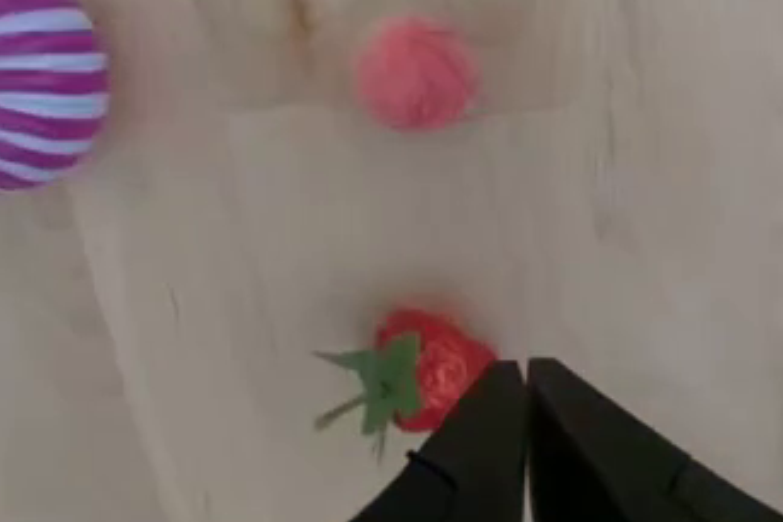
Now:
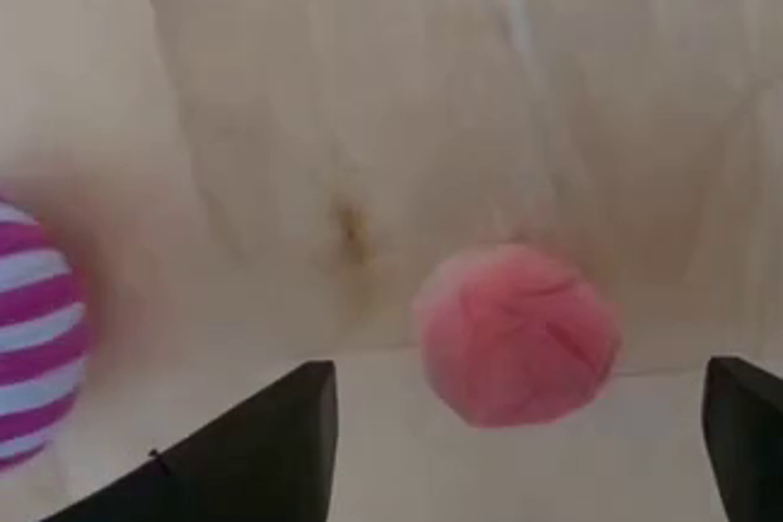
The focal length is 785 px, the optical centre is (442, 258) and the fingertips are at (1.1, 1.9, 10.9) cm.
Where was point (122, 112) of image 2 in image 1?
out of view
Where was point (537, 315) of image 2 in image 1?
[433, 46]
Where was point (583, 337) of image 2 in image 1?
[459, 64]
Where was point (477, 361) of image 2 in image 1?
[395, 70]
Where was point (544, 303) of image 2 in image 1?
[437, 39]
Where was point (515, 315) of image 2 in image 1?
[419, 44]
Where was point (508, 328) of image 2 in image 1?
[414, 51]
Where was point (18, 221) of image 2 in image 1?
out of view
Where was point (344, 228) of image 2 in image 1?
[295, 10]
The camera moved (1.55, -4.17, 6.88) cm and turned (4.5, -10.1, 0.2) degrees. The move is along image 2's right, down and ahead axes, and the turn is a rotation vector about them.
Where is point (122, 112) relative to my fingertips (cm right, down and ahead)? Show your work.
Same point in image 1: out of view, so can't triangulate
Depth ≈ 13.9 cm
Right of the camera = (x - centre x) * depth / focal length = (122 - 442) * 13.9 / 785 = -5.7 cm
Down from the camera = (y - centre y) * depth / focal length = (112 - 258) * 13.9 / 785 = -2.6 cm
Offset = (right, down, depth) - fingertips = (-5.7, -2.6, 13.9) - (1.1, 1.9, 10.9) = (-6.8, -4.5, 3.0) cm
Between the fingers? no
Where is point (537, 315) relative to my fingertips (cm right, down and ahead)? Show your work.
Same point in image 1: (433, 46)
Lens distortion: small
Without the rotation = (433, 46) rotated by (-4.5, 10.1, -0.2) degrees = (571, 108)
Shift in y = 108 - 315 = -207 px
Pixels from centre = 108 - 258 = -150 px
Depth = (focal length * move down - pixels from centre * move ahead) / shift = (785 * (-4.17) - (-150) * 6.88) / (-207) = (-3273.45 - (-1032)) / (-207) = -2241.45 / (-207) = 10.8 cm
Right of the camera = (x - centre x) * depth / focal length = (537 - 442) * 10.8 / 785 = 1.3 cm
Down from the camera = (y - centre y) * depth / focal length = (315 - 258) * 10.8 / 785 = 0.8 cm
Offset = (right, down, depth) - fingertips = (1.3, 0.8, 10.8) - (1.1, 1.9, 10.9) = (0.2, -1.1, -0.1) cm
Between the fingers? maybe
